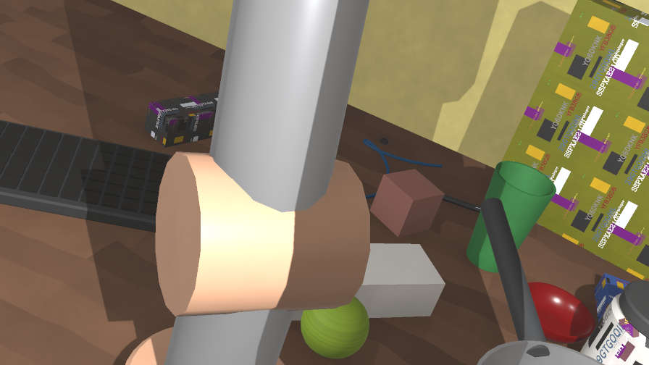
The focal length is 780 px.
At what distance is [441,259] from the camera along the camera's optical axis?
34.42 inches

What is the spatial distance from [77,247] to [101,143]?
0.16 meters

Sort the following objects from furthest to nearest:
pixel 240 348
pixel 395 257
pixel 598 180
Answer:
pixel 598 180, pixel 395 257, pixel 240 348

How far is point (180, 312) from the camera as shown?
0.47 meters

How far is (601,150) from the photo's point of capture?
3.060ft

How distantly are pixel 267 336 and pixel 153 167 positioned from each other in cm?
36.7

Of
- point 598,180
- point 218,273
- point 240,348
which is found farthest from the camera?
point 598,180

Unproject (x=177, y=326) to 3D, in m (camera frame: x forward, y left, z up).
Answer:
(0.538, 0.101, -0.099)

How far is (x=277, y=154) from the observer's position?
453 millimetres

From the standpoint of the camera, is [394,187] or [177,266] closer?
[177,266]

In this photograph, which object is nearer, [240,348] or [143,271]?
[240,348]

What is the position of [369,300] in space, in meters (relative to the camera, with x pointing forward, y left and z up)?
(0.740, -0.042, -0.112)

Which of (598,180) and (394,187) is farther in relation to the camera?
(598,180)

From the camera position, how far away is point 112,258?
72.1 cm

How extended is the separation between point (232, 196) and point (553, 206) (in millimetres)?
630

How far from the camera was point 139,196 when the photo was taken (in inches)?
30.86

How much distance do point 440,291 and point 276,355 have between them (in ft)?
0.86

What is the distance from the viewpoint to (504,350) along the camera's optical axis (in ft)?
2.05

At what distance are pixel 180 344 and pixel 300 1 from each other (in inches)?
9.82

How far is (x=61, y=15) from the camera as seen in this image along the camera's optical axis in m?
1.12

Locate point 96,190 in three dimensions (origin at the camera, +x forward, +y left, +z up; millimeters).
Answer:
(772, 224, -8)

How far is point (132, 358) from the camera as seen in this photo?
583 millimetres

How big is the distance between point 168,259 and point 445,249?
46.0 centimetres
